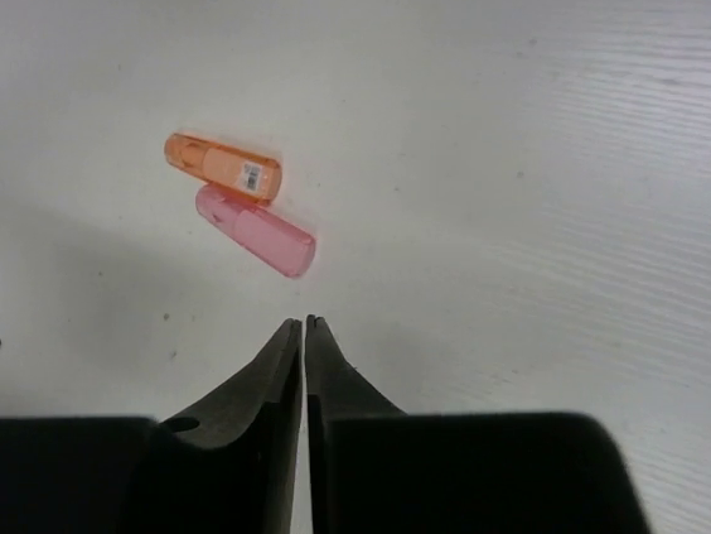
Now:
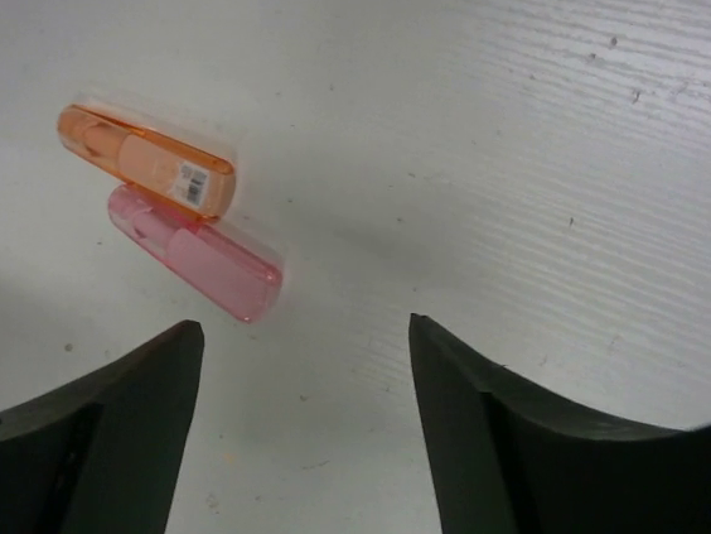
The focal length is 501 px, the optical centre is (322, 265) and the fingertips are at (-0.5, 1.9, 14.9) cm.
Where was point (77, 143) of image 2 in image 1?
[177, 159]
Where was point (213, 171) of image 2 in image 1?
[265, 166]
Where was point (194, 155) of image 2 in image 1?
[252, 157]
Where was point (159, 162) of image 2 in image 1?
[229, 164]
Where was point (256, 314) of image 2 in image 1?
[297, 271]
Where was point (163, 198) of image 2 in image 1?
[231, 189]
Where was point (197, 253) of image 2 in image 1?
[255, 228]
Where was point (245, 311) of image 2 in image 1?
[289, 269]
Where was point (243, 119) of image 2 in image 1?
[287, 129]
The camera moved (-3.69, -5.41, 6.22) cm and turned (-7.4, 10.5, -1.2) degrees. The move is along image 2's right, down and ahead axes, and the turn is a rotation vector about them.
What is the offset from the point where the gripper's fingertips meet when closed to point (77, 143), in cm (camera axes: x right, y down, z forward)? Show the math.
Match in image 1: (177, 159)
Lens distortion: small
Corrected for the turn = (177, 159) rotated by (7.4, -10.5, 1.2) degrees = (66, 73)
Shift in y = 73 - 143 = -70 px
Pixels from centre = 73 - 265 = -192 px
Depth = (focal length × move down - pixels from centre × move ahead) / shift = (501 × (-5.41) - (-192) × 6.22) / (-70) = (-2710.41 - (-1194.24)) / (-70) = -1516.17 / (-70) = 21.7 cm
Right of the camera ≈ -10.8 cm
Down from the camera ≈ -5.3 cm
From the fingertips = (right, down, depth) - fingertips = (-10.8, -5.3, 21.7) - (-0.5, 1.9, 14.9) = (-10.3, -7.2, 6.8) cm
If I closed now, would that point be between the fingertips? no
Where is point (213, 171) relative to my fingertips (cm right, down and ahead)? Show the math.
Match in image 1: (265, 166)
Lens distortion: small
Corrected for the turn = (265, 166) rotated by (7.4, -10.5, 1.2) degrees = (168, 89)
Shift in y = 89 - 171 = -82 px
Pixels from centre = 89 - 265 = -176 px
Depth = (focal length × move down - pixels from centre × move ahead) / shift = (501 × (-5.41) - (-176) × 6.22) / (-82) = (-2710.41 - (-1094.72)) / (-82) = -1615.69 / (-82) = 19.7 cm
Right of the camera = (x - centre x) × depth / focal length = (213 - 322) × 19.7 / 501 = -4.3 cm
Down from the camera = (y - centre y) × depth / focal length = (171 - 265) × 19.7 / 501 = -3.7 cm
From the fingertips = (right, down, depth) - fingertips = (-4.3, -3.7, 19.7) - (-0.5, 1.9, 14.9) = (-3.8, -5.6, 4.8) cm
If I closed now, would that point be between the fingertips? no
